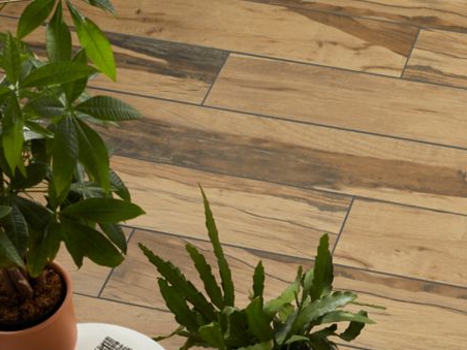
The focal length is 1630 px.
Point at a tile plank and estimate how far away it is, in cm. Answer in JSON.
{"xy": [232, 207], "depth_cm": 289.4}
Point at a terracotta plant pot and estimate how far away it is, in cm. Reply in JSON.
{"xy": [30, 341], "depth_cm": 205.9}
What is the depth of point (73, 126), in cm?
179.8
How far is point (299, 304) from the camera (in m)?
2.375
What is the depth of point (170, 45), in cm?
324.2
